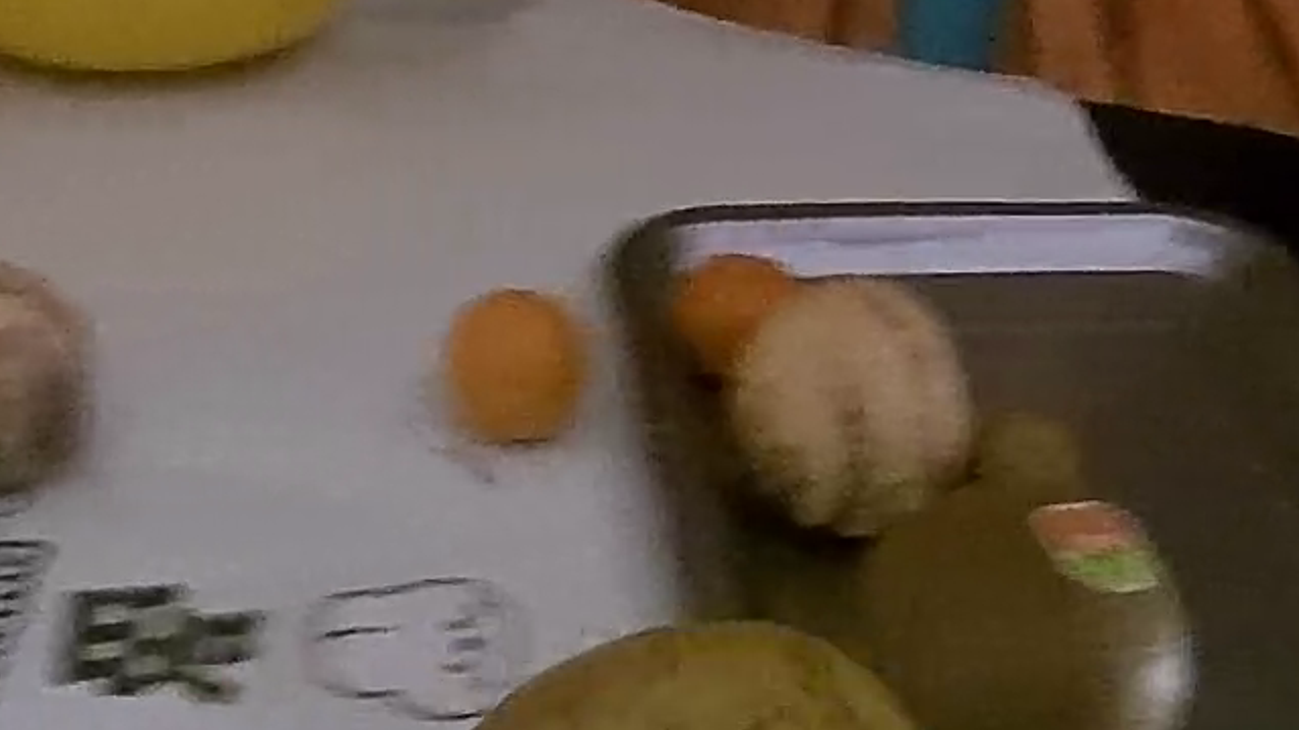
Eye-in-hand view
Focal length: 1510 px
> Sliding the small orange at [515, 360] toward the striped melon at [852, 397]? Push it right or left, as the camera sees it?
Right
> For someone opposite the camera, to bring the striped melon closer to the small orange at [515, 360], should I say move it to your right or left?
Right
